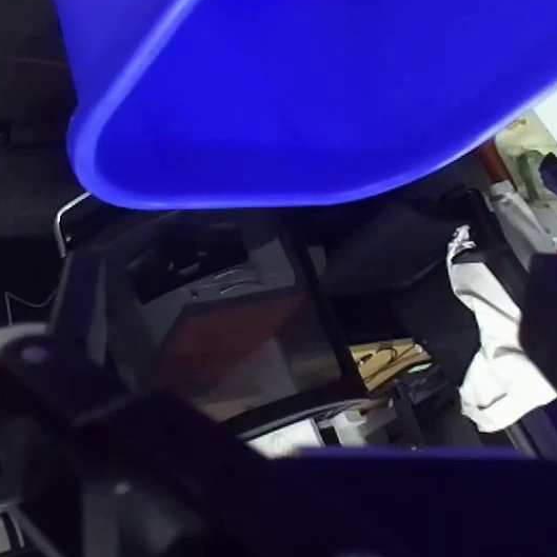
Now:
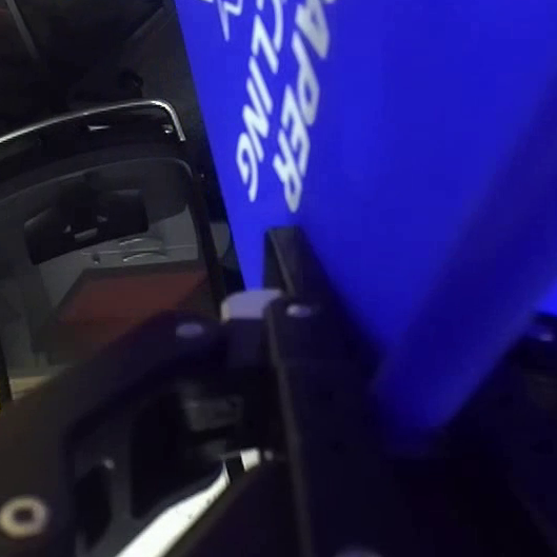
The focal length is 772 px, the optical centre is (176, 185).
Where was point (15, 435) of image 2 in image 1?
on the gripper
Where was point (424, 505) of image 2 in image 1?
on the gripper
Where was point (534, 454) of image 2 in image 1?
on the gripper
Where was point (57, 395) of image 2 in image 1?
on the gripper
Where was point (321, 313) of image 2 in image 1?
on the gripper
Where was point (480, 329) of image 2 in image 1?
on the gripper
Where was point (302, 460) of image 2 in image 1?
on the gripper
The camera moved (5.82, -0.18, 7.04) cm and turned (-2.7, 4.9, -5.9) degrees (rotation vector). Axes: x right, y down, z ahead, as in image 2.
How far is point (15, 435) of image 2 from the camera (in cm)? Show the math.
Same point in image 1: it moves with the camera, so can't triangulate
Depth by eye ≈ 9.5 cm
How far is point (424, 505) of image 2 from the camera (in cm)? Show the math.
Same point in image 1: it moves with the camera, so can't triangulate
Depth by eye ≈ 8.6 cm
